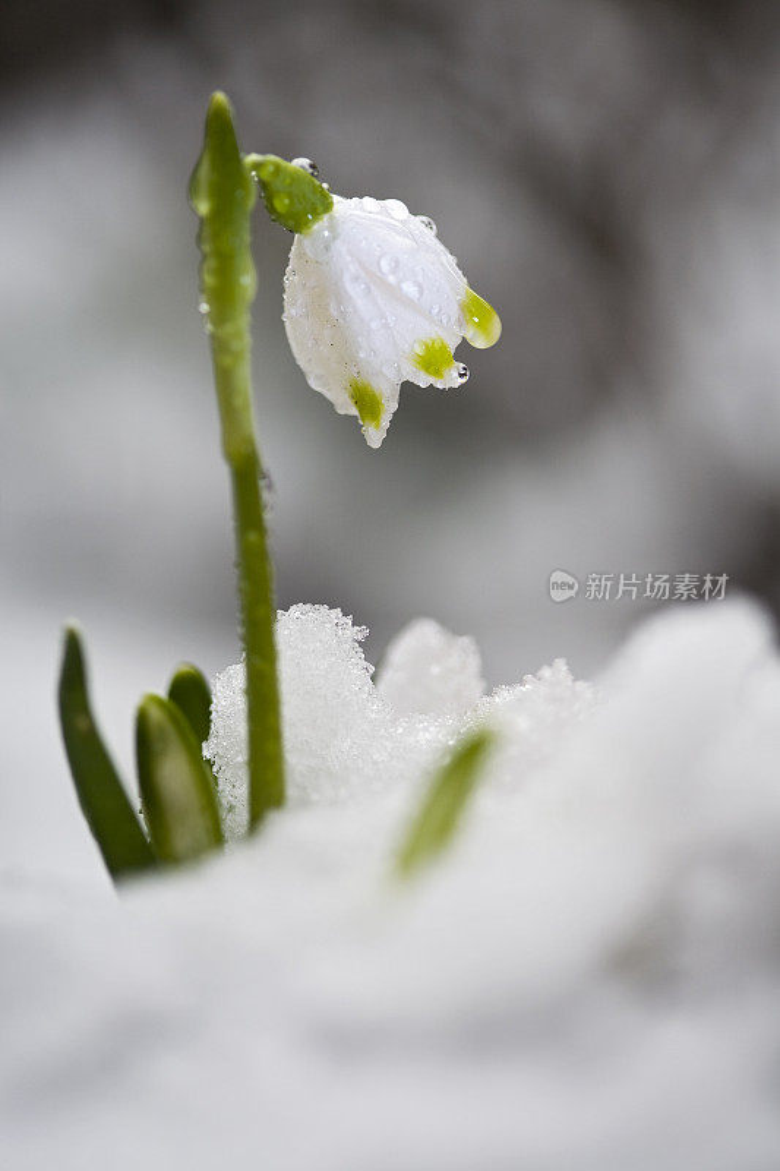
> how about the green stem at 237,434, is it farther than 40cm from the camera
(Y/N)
N
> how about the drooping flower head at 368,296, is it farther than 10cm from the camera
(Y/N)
Y
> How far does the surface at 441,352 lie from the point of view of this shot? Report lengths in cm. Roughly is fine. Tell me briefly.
The surface at 441,352 sits 22cm from the camera.
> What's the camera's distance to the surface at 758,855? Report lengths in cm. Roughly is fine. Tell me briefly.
From the lens, the surface at 758,855 is about 18cm away.
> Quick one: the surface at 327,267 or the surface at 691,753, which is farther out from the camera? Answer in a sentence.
From the camera's viewpoint, the farther of the surface at 691,753 and the surface at 327,267 is the surface at 327,267.
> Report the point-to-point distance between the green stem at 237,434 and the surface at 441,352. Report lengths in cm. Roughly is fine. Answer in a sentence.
Between the green stem at 237,434 and the surface at 441,352, the distance is 3cm.
